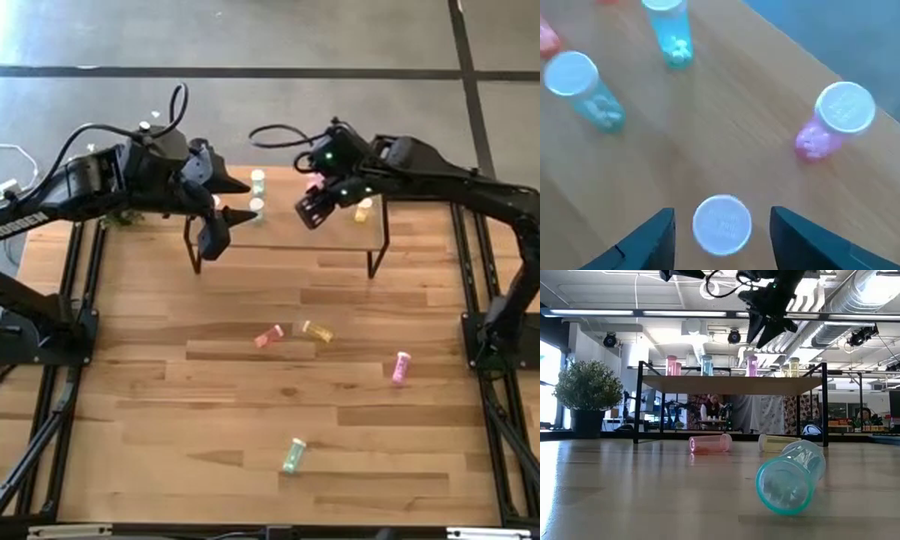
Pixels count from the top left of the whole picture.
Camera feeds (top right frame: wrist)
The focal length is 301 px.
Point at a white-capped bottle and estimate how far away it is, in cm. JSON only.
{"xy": [721, 226], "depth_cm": 13.3}
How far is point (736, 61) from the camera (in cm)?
22.0
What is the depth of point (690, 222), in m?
0.196
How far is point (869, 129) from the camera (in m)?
0.202
